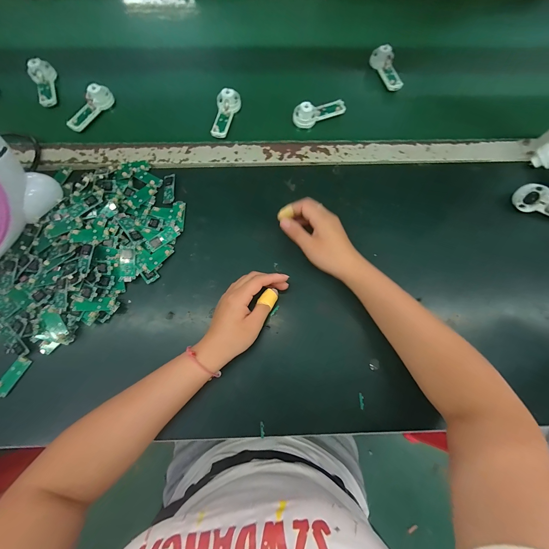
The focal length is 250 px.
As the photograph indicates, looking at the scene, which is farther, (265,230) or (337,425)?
(265,230)

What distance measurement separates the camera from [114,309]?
344 millimetres

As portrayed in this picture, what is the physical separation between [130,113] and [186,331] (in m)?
0.42

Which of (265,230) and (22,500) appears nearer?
(22,500)

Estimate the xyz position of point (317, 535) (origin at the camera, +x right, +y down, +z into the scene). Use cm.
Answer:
(3.1, 18.9, 18.4)

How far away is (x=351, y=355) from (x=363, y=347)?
0.02 meters

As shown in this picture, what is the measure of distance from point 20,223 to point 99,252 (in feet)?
0.38

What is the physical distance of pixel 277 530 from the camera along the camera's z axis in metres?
0.19

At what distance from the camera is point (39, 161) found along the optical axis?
0.41m

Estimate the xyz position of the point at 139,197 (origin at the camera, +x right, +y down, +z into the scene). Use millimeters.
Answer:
(-208, -119, 392)

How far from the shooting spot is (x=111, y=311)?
0.34m

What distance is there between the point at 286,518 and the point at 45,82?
2.335ft

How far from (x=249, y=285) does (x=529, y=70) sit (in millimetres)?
781

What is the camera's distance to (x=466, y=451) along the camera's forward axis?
237 mm

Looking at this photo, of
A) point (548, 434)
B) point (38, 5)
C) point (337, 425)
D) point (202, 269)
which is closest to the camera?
point (337, 425)

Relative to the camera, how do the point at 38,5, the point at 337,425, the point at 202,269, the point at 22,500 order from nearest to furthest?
the point at 22,500, the point at 337,425, the point at 202,269, the point at 38,5

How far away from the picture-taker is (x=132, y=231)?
0.37m

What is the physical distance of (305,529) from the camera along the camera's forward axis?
0.619 ft

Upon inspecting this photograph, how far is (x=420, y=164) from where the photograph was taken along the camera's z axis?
0.43 meters

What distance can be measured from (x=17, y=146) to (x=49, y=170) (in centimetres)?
8.9

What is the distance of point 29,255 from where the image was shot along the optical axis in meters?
0.36

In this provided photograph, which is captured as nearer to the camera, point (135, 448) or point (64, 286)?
point (135, 448)

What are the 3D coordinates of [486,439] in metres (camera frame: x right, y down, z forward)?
(0.193, 0.151, 0.232)
